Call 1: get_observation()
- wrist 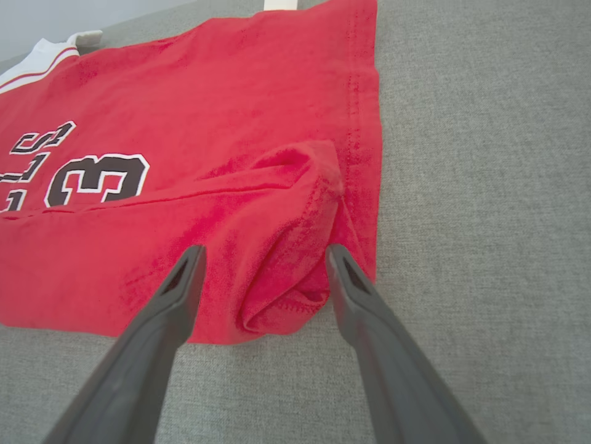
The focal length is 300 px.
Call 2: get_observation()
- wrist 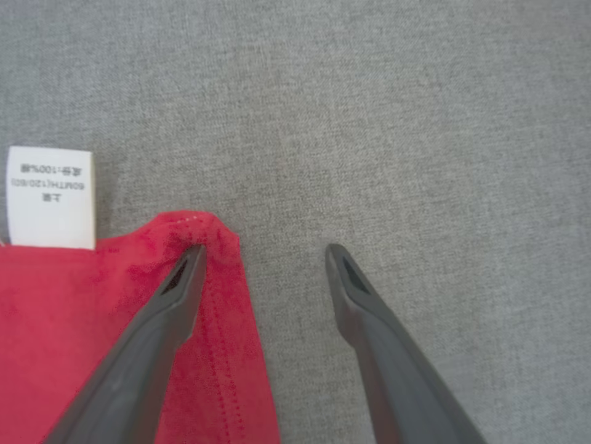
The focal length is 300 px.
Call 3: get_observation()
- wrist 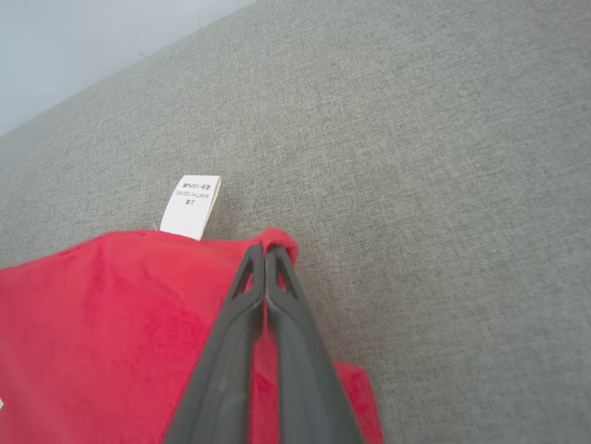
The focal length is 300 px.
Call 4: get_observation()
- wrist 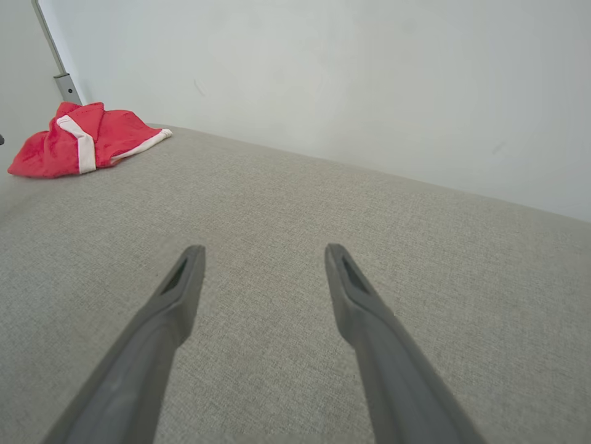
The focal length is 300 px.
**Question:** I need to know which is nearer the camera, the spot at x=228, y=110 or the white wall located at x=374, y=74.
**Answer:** the white wall located at x=374, y=74

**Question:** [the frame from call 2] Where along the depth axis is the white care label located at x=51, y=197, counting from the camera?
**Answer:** around 9.1 cm

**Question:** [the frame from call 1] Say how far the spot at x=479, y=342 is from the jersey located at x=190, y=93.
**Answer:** around 21.7 cm

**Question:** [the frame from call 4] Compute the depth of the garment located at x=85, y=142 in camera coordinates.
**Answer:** around 35.5 cm

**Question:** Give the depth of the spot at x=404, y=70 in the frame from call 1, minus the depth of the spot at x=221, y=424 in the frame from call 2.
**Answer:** 8.9 cm

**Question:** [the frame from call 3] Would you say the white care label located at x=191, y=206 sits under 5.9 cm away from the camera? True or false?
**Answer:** false

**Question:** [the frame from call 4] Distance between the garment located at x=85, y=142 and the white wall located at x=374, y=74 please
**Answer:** around 40.8 cm

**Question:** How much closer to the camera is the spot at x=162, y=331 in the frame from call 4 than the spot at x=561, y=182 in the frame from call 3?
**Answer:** 6.1 cm

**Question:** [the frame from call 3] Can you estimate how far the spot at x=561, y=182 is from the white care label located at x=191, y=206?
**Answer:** around 16.1 cm

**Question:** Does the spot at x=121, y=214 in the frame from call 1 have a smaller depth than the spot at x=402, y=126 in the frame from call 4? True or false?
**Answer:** true

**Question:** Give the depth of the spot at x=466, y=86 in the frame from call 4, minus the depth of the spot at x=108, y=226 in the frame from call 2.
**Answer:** 30.4 cm

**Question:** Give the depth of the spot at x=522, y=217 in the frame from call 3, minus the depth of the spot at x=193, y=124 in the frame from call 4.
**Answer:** -57.2 cm

